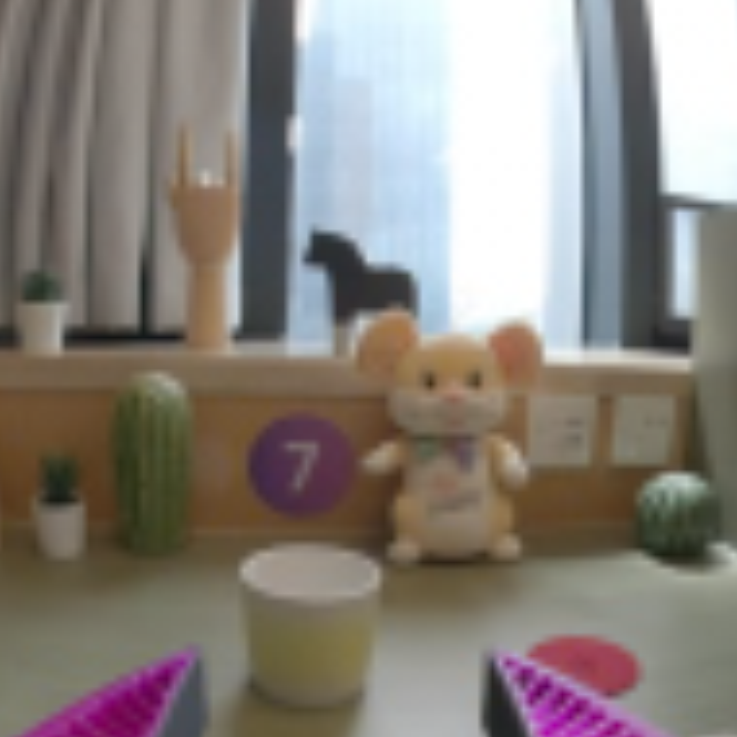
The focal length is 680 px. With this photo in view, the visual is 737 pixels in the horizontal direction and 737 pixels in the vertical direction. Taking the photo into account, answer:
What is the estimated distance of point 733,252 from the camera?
0.704 m

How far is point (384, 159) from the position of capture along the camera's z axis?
1344mm

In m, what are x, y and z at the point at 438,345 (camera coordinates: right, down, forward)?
(0.071, -0.024, 0.687)

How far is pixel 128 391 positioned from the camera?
0.653m

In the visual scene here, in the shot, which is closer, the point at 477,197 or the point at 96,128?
the point at 96,128

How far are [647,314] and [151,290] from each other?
980 millimetres

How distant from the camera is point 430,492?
67.7cm

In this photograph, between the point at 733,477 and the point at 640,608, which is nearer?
the point at 640,608

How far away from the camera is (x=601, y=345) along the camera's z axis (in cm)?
140.8

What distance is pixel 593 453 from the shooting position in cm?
79.0

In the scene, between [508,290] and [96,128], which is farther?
[508,290]

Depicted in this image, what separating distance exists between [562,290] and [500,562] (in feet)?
2.971

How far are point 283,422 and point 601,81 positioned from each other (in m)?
1.112

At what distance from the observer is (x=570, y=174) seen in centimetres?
144.4

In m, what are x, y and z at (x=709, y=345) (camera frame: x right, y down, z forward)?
(0.420, -0.032, 0.761)

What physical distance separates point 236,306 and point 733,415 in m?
0.803

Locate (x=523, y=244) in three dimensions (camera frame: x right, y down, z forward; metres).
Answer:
(0.336, -0.269, 1.430)

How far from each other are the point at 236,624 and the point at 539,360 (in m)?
0.401

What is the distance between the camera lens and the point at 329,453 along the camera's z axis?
75.6 centimetres

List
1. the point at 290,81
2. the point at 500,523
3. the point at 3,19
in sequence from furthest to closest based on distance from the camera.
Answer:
the point at 290,81 > the point at 3,19 > the point at 500,523

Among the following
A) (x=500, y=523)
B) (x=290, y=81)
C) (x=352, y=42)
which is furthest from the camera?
(x=352, y=42)

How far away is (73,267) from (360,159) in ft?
2.082

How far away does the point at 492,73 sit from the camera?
4.530ft
